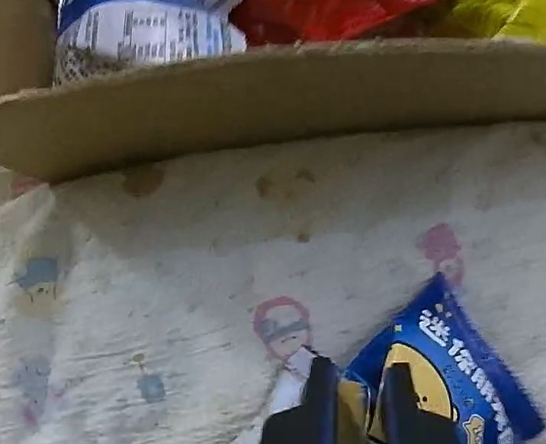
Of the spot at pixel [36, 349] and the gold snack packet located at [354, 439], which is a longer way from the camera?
the spot at pixel [36, 349]

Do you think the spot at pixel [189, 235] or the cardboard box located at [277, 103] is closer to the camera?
the cardboard box located at [277, 103]

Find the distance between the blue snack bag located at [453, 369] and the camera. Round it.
5 inches

